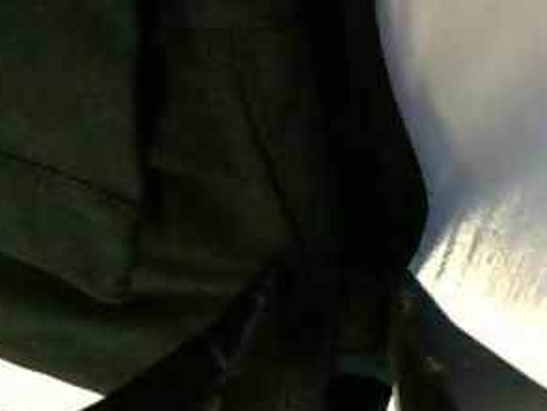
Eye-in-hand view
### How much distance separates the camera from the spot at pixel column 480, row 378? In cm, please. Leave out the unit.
8.9

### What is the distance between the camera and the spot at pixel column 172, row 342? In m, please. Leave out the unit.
0.153

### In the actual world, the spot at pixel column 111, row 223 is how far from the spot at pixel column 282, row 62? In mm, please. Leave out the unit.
46

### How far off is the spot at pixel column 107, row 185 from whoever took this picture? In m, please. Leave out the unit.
0.129

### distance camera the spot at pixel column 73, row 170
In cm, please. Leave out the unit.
12.9

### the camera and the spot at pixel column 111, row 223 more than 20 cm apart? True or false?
False.

